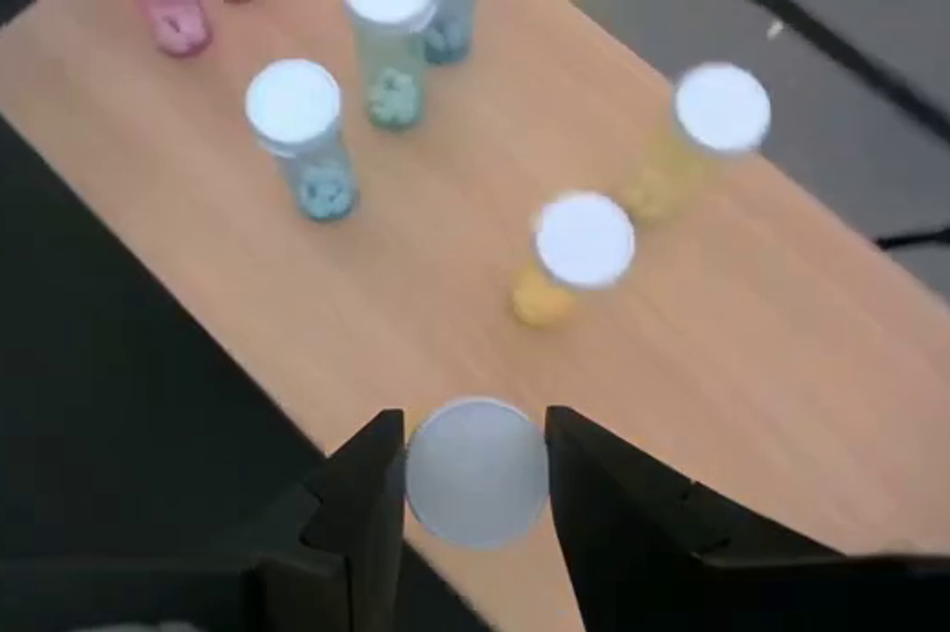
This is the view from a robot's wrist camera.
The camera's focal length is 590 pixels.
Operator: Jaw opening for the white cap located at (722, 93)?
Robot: 2.6 cm
